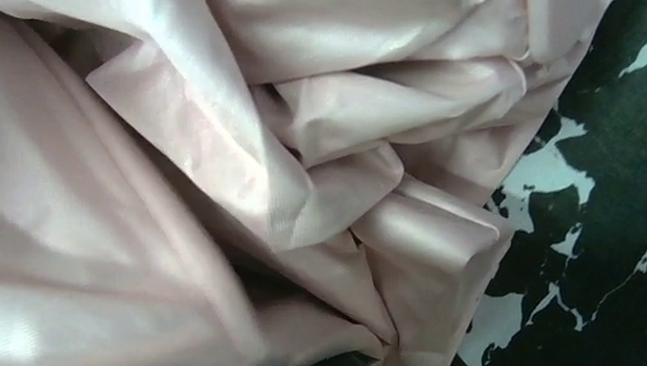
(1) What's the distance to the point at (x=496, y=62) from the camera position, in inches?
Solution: 3.7
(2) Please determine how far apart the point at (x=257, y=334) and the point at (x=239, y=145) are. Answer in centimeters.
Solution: 3.1
